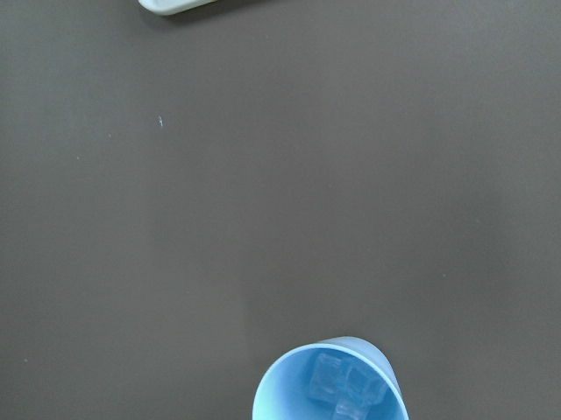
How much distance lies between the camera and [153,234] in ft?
1.077

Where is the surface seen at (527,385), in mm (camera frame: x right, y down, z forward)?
(146, 105, 240)

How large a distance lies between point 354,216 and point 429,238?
0.051m

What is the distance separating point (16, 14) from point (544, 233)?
0.505 m

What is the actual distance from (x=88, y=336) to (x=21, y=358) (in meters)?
0.075

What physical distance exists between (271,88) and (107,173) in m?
0.160

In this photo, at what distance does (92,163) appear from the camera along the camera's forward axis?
0.356 meters

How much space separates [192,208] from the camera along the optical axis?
1.052 feet

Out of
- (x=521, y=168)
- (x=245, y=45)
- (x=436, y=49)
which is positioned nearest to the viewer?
(x=521, y=168)

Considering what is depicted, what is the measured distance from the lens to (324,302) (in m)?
0.281

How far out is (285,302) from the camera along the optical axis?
0.289m

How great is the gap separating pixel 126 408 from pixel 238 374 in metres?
0.101

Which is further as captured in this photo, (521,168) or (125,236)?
(125,236)

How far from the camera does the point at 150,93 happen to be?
1.135 ft

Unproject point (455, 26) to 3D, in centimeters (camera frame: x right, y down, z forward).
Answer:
(11.9, -12.5, 27.6)

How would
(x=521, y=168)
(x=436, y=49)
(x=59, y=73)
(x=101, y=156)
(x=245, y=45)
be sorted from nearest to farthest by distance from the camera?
(x=521, y=168) → (x=436, y=49) → (x=245, y=45) → (x=101, y=156) → (x=59, y=73)

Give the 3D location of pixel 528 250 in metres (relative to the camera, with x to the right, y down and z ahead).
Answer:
(0.151, 0.026, 0.248)

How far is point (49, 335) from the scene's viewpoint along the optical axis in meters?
0.348

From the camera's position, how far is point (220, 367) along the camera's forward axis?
298 mm

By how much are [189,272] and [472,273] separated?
201mm

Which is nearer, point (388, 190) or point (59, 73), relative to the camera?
point (388, 190)

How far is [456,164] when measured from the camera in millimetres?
266

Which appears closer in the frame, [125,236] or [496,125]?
[496,125]
